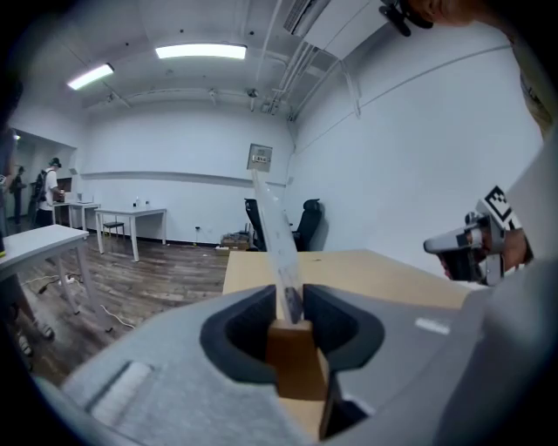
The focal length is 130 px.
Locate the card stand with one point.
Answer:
(294, 355)

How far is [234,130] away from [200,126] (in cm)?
66.6

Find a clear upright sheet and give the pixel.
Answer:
[277,240]

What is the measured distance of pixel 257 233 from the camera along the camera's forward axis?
76.44 inches

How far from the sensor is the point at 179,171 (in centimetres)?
194.4

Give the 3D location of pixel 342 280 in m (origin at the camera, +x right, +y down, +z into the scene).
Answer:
(0.223, 0.232, 0.462)

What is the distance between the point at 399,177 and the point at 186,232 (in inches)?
123.56

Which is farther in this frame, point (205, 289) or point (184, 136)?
point (184, 136)

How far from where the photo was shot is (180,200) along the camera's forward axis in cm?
208.7

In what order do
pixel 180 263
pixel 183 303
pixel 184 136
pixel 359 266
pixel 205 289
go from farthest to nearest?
pixel 184 136 > pixel 180 263 > pixel 205 289 > pixel 183 303 > pixel 359 266

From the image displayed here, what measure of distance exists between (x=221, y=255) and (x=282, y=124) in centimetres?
284.9

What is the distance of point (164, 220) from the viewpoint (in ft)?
6.58

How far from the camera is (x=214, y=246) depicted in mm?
2424

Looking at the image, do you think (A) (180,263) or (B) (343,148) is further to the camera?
(A) (180,263)

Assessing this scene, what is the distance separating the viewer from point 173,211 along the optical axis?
2071 mm

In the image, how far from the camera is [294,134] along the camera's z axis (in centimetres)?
249.2

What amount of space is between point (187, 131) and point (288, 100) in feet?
6.49

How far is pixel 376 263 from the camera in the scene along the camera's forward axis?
64.0cm

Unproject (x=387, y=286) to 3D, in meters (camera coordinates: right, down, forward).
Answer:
(0.407, 0.261, 0.409)
